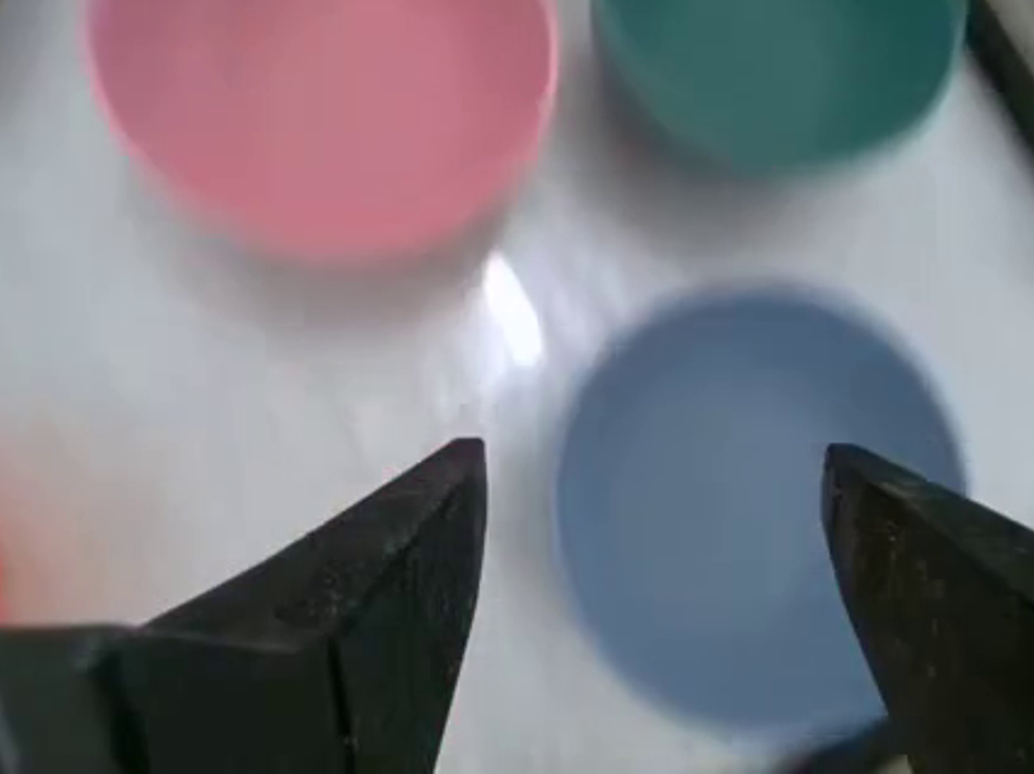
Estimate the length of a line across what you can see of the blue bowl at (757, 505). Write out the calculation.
Physical size ≈ 15.4 cm
Edge pixels: (674, 707), (821, 299)
Size in the image = √((821 - 674)² + (707 - 299)²) = 434 px
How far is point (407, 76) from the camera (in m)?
0.312
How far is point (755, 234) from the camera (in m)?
0.367
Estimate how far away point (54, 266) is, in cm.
29.9
